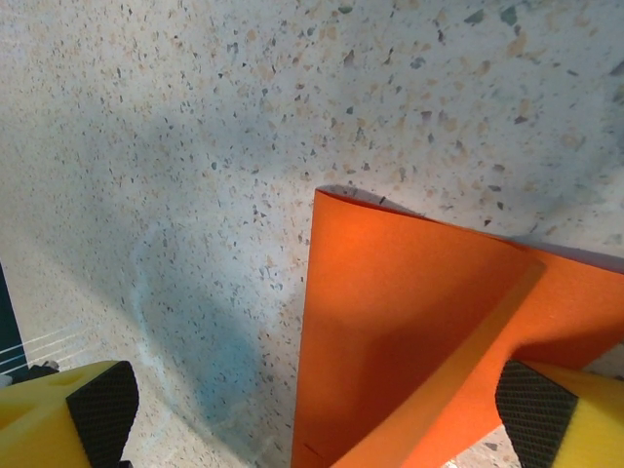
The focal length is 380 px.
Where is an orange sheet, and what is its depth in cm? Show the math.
Location: (421, 306)
Edges: (303, 329), (595, 356)
Apparent size = √((595 - 303)² + (356 - 329)²) = 293 px
Actual size ≈ 8.4 cm
Depth = focal length · actual size / apparent size = 380 · 8.4 / 293 = 10.9 cm
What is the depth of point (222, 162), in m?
0.146
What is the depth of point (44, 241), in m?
0.345
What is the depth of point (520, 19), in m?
0.074
